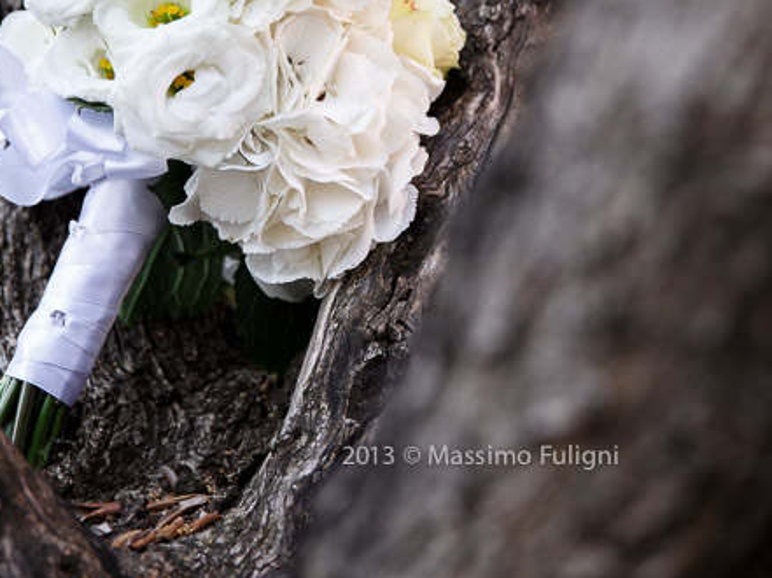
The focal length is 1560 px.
* **distance from camera to the white lisianthus flower @ (191, 90) (centimeters):** 67.2
* **which farther the spot at pixel (725, 249) or the spot at pixel (293, 51):** spot at pixel (293, 51)
* **the white lisianthus flower @ (191, 90) / the bridal bouquet @ (209, 72) distance (centimeters):** 1.1
* **camera depth of the spot at pixel (734, 358) (centimeters):** 44.0
* **the white satin ribbon distance to camera (centimeters):** 75.6
* **measured depth of the bridal bouquet (centimeters):** 67.7
* **the spot at pixel (601, 119) depth estimate (centimeters):** 44.7
* **straight-line distance the spot at pixel (293, 51) to the white satin ribbon @ (102, 226) (centimeters):** 13.7
